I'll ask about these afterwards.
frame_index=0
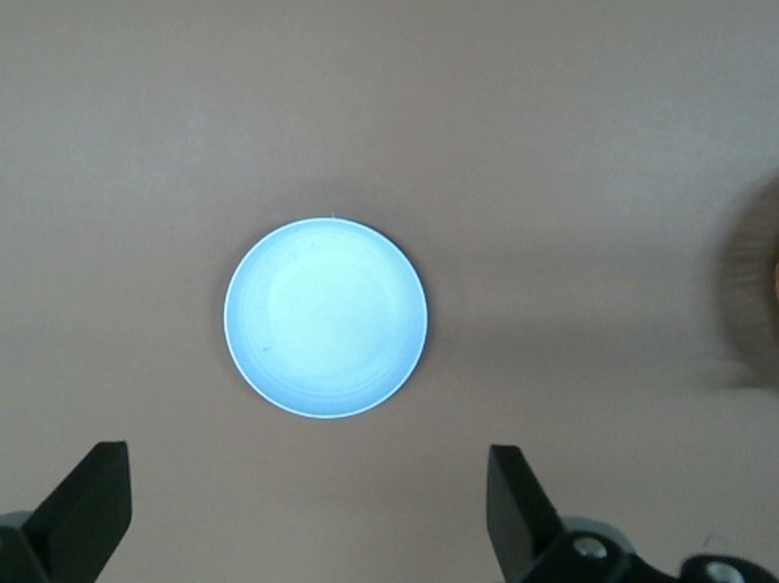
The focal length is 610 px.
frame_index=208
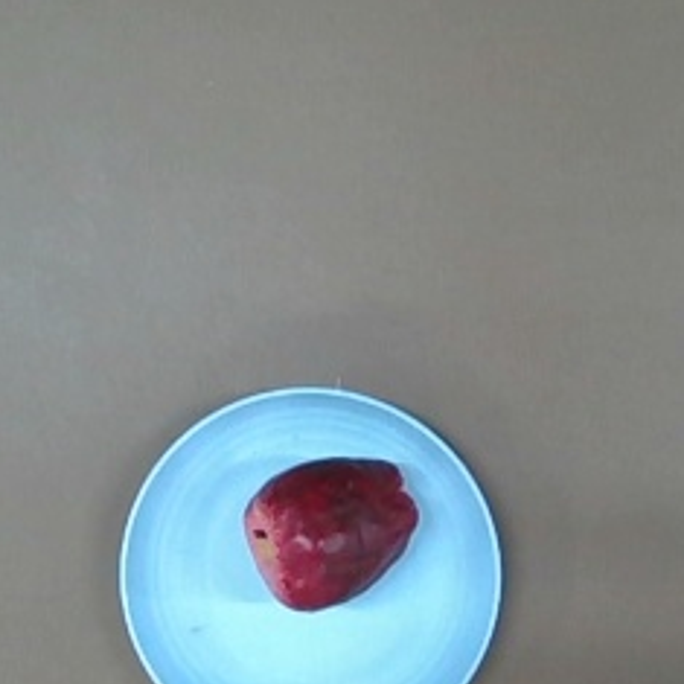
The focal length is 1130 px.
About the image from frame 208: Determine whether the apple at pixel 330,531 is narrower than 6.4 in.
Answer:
Yes
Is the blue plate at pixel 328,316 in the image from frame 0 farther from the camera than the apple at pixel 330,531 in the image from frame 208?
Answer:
Yes
